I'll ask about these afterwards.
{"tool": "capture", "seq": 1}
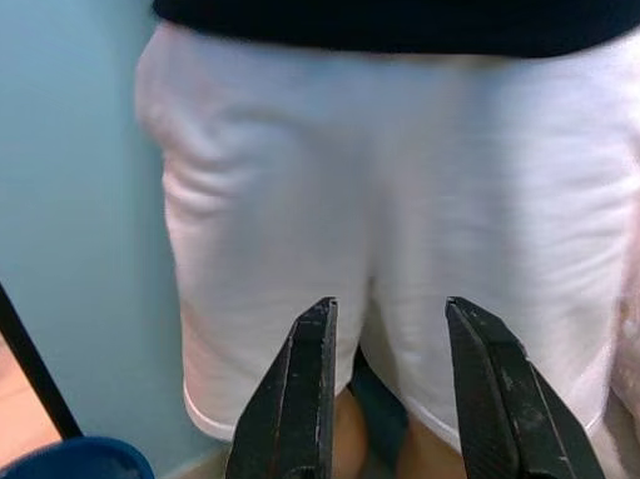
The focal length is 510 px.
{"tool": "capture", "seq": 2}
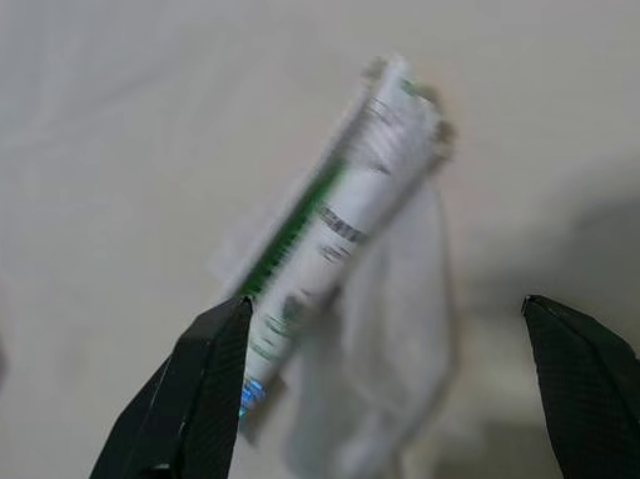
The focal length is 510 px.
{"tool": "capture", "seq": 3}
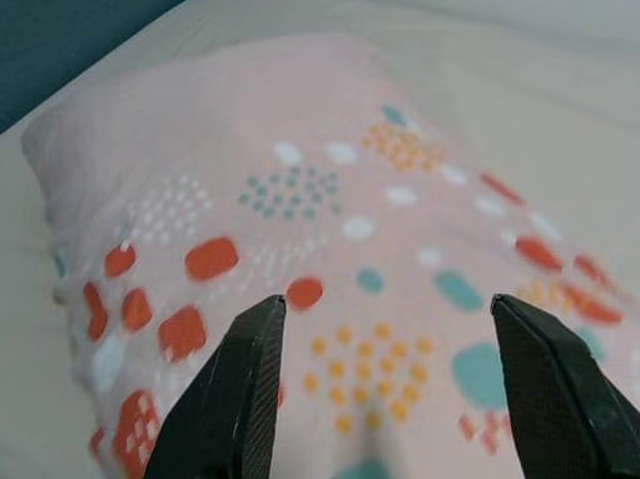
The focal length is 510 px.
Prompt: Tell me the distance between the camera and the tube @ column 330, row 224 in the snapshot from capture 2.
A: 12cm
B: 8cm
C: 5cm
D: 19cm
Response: A: 12cm

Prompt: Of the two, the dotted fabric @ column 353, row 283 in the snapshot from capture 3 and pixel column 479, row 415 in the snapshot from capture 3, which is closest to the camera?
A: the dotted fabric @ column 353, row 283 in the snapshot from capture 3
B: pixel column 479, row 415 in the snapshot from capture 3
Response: B: pixel column 479, row 415 in the snapshot from capture 3

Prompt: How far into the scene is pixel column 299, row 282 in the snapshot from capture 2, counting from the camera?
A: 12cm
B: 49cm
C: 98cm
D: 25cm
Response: A: 12cm

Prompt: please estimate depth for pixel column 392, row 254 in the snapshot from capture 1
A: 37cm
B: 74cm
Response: A: 37cm

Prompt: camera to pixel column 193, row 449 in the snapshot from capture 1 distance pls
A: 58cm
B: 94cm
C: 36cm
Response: B: 94cm

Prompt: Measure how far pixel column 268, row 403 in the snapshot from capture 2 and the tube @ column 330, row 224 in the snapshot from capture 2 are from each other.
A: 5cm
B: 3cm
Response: A: 5cm

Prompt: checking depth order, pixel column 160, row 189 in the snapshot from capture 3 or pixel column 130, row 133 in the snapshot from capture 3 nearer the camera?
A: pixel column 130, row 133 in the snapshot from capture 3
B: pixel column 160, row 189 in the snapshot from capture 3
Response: B: pixel column 160, row 189 in the snapshot from capture 3

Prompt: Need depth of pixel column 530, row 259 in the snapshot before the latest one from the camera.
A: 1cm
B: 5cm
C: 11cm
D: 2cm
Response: C: 11cm

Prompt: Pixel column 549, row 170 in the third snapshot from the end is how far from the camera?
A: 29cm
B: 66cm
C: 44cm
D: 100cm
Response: A: 29cm

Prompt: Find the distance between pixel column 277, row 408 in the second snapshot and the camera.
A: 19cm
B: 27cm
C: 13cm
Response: C: 13cm

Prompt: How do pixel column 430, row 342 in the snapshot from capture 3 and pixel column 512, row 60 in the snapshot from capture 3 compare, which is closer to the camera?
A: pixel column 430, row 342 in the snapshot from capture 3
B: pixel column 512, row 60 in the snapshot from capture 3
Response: A: pixel column 430, row 342 in the snapshot from capture 3

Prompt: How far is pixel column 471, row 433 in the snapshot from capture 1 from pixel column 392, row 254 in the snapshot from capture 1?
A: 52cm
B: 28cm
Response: B: 28cm

